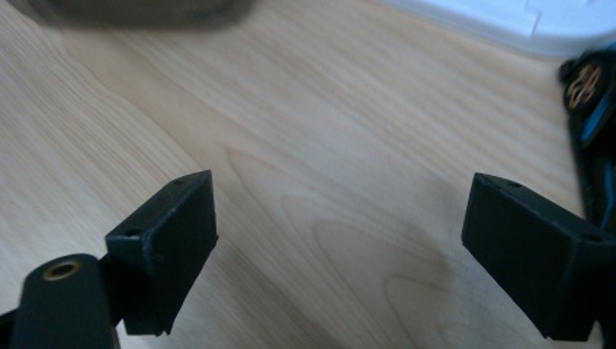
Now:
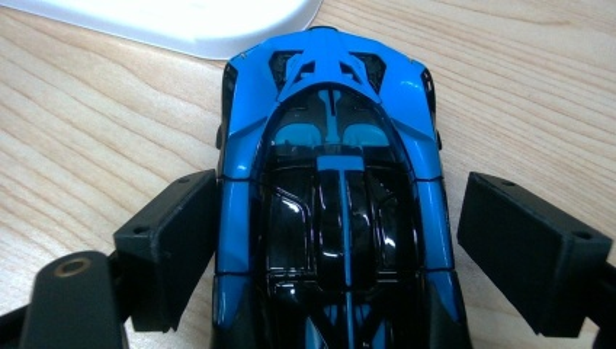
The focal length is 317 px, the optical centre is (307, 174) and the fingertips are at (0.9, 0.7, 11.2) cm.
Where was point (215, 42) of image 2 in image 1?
[553, 38]
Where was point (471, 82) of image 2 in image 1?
out of view
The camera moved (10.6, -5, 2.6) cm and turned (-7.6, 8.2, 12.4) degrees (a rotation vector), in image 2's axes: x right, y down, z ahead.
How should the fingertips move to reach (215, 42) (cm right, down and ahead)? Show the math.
Same point in image 1: (553, 38)
Lens distortion: small
With the camera's turn undone = (553, 38) rotated by (7.6, -8.2, -12.4) degrees = (465, -45)
Disparity in x = 465 - 215 = 250 px
Pixels from centre = 465 - 307 = 158 px
Depth = (focal length * move right - pixels from centre * move ahead) / disparity = (317 * 10.6 - 158 * 2.6) / 250 = (3360.2 - 410.8) / 250 = 2949.4 / 250 = 11.8 cm
Right of the camera = (x - centre x) * depth / focal length = (215 - 307) * 11.8 / 317 = -3.4 cm
Down from the camera = (y - centre y) * depth / focal length = (42 - 174) * 11.8 / 317 = -4.9 cm
From the fingertips = (right, down, depth) - fingertips = (-3.4, -4.9, 11.8) - (0.9, 0.7, 11.2) = (-4.3, -5.6, 0.6) cm
Between the fingers? no
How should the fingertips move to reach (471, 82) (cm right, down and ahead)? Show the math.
Same point in image 1: out of view, so can't triangulate
Depth ≈ 13.0 cm
Right of the camera = (x - centre x) * depth / focal length = (471 - 307) * 13.0 / 317 = 6.7 cm
Down from the camera = (y - centre y) * depth / focal length = (82 - 174) * 13.0 / 317 = -3.8 cm
From the fingertips = (right, down, depth) - fingertips = (6.7, -3.8, 13.0) - (0.9, 0.7, 11.2) = (5.8, -4.5, 1.8) cm
Between the fingers? no
